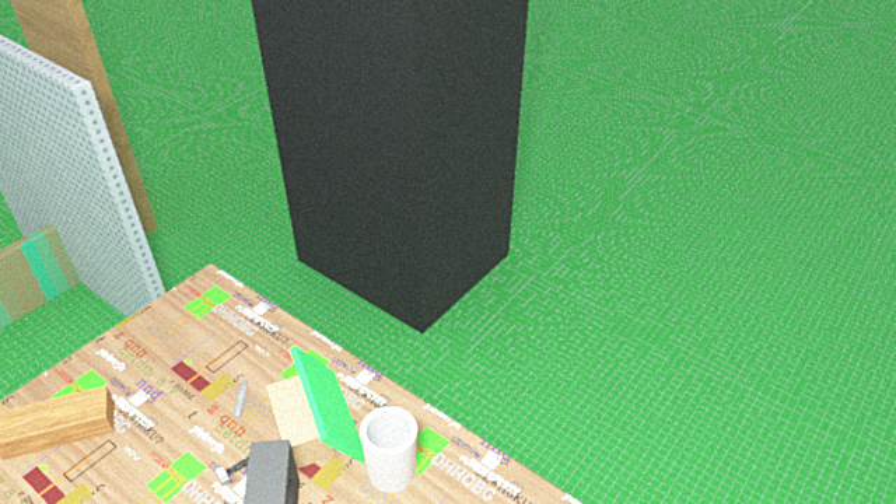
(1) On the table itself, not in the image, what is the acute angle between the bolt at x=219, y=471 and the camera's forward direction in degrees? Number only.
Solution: 52
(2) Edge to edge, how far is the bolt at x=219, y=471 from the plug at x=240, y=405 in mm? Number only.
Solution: 53
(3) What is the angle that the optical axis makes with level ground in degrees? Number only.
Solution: 41
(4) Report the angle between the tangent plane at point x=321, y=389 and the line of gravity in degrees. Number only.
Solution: 31
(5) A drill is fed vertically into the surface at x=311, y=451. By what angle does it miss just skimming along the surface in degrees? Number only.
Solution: 0
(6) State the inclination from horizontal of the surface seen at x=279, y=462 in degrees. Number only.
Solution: 1
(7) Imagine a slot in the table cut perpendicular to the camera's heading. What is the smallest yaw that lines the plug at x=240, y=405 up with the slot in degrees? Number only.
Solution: 88
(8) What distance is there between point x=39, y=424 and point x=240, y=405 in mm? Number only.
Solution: 195
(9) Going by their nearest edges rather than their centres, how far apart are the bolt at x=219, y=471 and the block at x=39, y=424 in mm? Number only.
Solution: 130
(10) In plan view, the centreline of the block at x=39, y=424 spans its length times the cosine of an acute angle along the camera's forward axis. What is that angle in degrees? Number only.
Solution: 71
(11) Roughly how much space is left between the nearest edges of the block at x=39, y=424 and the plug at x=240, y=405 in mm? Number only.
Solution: 123
